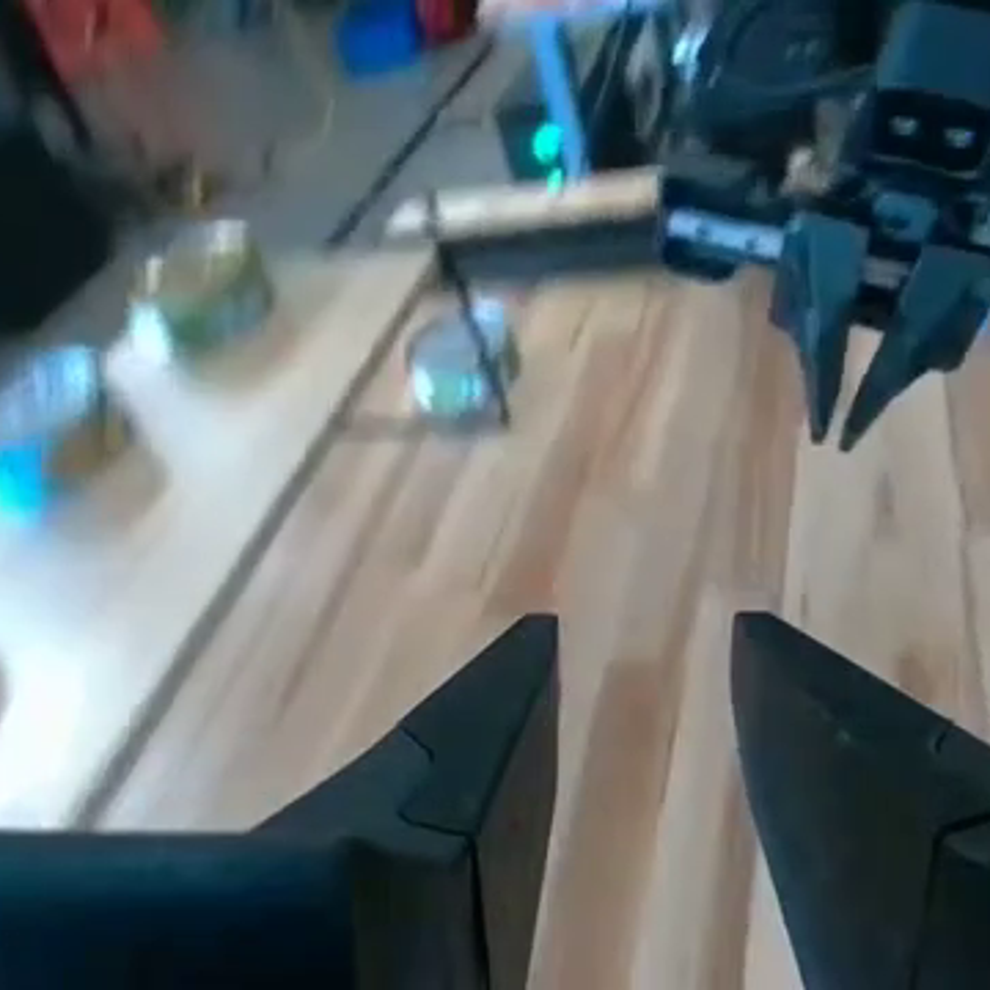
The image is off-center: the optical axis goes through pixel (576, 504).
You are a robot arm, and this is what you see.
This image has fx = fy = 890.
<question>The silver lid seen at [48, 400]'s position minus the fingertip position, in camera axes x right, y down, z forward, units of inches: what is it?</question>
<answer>(-11.0, -2.8, 13.4)</answer>
